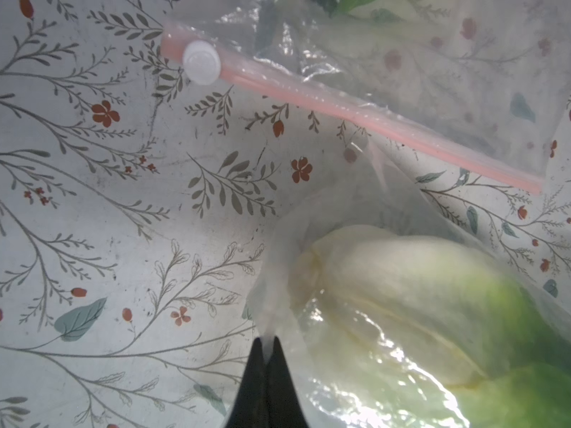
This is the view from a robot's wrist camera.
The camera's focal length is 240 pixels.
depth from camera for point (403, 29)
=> 18.6 centimetres
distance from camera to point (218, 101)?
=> 15.4 centimetres
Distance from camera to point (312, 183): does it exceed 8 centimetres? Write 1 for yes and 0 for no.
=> 1
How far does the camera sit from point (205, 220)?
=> 15.6 centimetres
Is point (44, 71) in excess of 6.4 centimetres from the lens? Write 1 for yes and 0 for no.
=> 1
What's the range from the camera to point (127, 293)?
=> 14.5 centimetres
